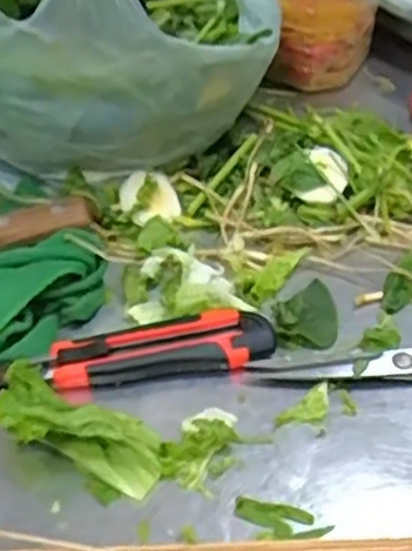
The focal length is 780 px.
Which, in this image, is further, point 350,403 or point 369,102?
point 369,102

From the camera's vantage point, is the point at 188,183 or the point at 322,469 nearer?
the point at 322,469

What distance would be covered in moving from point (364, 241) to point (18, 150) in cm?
26.8

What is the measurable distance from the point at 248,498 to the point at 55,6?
0.32m

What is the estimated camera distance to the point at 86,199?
23.26 inches

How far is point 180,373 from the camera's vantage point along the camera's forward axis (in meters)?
0.51

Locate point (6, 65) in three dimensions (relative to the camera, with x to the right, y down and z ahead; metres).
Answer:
(-0.133, -0.142, 0.549)

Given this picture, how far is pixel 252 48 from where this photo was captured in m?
0.60

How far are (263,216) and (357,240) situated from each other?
76mm

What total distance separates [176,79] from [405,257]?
217 millimetres

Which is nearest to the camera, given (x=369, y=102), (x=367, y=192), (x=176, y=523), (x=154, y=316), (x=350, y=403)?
(x=176, y=523)

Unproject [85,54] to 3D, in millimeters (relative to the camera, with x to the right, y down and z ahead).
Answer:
(-79, -147, 536)

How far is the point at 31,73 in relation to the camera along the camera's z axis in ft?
1.80

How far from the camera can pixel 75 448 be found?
0.46m

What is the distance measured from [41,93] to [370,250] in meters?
0.27

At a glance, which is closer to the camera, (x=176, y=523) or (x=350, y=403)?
(x=176, y=523)

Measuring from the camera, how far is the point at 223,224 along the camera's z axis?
0.61 m

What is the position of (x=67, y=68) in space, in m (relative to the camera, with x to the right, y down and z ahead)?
(-0.092, -0.140, 0.544)

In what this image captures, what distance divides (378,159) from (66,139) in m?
0.25

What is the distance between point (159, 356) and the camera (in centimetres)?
51.3

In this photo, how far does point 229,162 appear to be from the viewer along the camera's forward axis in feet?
2.19

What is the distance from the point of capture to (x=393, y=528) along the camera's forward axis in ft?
1.37

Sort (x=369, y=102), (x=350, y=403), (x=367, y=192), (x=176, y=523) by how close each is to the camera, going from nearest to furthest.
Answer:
(x=176, y=523)
(x=350, y=403)
(x=367, y=192)
(x=369, y=102)
